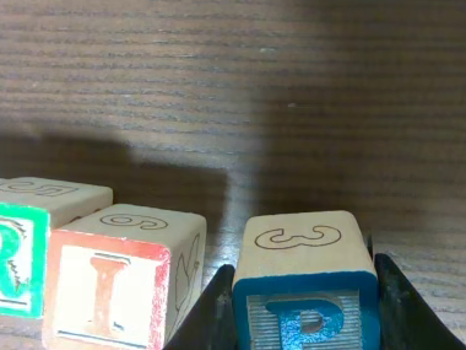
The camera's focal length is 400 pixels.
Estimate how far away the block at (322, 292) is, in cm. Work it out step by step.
Physical size ≈ 2.9 cm
Opposite edges: (233, 292), (377, 292)
Size in the image = 377 − 233 = 144 px
Distance from the camera = focal length × physical size / size in the image = 400 × 2.9 / 144 = 8.1 cm
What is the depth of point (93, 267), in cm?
9.3
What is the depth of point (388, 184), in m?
0.12
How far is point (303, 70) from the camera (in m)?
0.12
